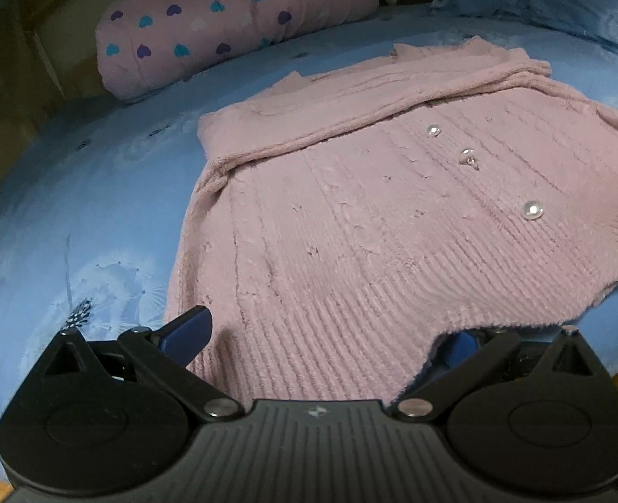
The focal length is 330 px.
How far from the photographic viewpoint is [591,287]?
10.9cm

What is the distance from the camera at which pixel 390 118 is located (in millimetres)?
284

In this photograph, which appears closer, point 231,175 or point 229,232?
point 229,232

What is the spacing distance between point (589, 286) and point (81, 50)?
1.825 metres

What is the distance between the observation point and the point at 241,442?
2.05 inches

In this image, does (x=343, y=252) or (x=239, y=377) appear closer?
(x=239, y=377)

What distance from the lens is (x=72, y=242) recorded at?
1.090 ft

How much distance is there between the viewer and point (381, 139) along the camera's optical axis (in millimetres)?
258

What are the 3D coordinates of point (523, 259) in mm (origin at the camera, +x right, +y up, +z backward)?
(103, -5, -134)

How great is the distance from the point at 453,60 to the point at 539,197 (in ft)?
0.926

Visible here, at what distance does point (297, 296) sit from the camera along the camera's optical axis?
164mm

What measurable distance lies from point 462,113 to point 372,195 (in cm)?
14.2

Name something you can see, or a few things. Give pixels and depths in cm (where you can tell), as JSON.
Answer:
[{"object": "blue pillow", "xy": [561, 4]}, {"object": "small pink knitted cardigan", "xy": [363, 229], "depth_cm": 18.7}, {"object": "blue bed sheet", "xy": [77, 202], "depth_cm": 41.4}]

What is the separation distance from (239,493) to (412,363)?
3.66 inches

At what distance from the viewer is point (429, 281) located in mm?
146

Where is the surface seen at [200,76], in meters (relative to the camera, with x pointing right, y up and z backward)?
(-0.296, 0.462, -0.761)

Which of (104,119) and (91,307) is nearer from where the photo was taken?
(91,307)

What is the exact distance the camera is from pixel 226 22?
70.4cm
